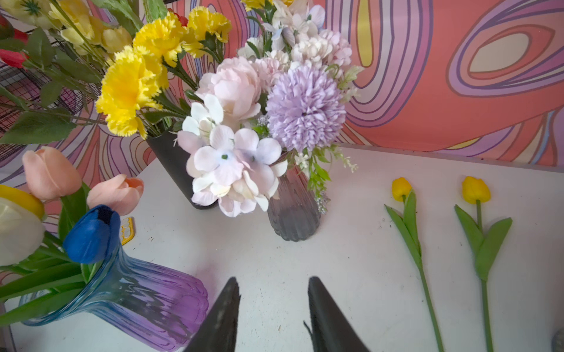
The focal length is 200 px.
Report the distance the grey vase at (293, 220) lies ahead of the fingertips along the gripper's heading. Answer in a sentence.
In the pointing direction, the distance still to close between the jaws and the grey vase at (293, 220) is 222mm.
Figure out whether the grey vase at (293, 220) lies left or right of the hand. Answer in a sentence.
For alignment with the grey vase at (293, 220), the direction of travel is right.
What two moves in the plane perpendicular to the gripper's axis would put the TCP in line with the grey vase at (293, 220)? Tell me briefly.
Move 35mm to the right and 137mm down.
